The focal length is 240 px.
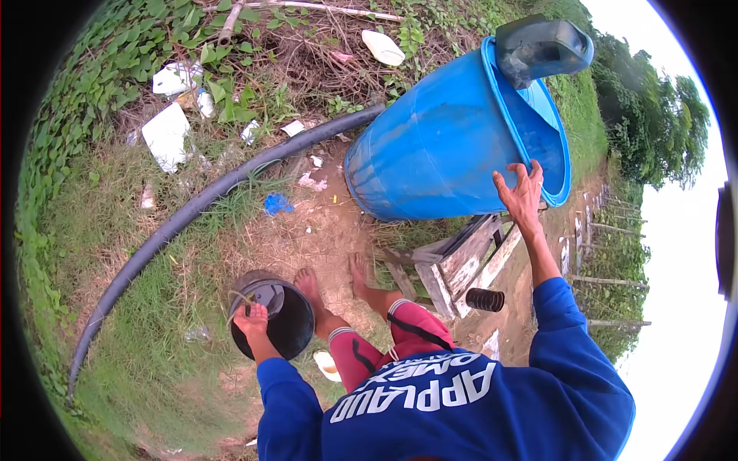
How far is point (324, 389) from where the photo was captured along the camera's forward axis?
122.0 centimetres

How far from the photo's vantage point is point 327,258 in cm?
116.6

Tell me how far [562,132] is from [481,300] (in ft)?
2.624

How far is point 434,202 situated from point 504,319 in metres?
2.649

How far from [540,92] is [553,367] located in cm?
92.3

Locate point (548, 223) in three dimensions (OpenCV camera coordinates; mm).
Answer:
(3093, -307, 3335)

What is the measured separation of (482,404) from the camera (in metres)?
0.192

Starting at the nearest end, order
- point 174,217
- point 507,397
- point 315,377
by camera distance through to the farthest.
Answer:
point 507,397, point 174,217, point 315,377

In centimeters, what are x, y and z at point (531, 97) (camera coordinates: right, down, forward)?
(53.3, -48.5, 55.2)

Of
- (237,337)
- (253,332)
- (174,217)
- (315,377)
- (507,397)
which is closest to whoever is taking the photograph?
(507,397)

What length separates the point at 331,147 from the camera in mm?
1154

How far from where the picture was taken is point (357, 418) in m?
0.231

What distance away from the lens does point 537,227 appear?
0.385 m

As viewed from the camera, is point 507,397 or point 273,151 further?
point 273,151

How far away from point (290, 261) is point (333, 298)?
30.0cm

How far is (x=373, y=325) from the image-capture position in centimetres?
135.9

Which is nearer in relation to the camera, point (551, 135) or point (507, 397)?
point (507, 397)

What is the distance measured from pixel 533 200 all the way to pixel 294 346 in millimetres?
881

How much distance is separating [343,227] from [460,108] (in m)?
0.862

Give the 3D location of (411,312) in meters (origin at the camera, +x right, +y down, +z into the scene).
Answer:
(0.116, 0.221, 0.702)

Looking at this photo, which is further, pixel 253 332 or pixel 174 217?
pixel 174 217

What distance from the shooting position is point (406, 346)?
23.72 inches

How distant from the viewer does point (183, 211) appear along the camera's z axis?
2.316ft
